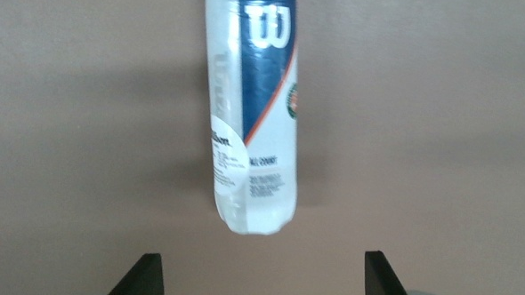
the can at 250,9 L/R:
Left
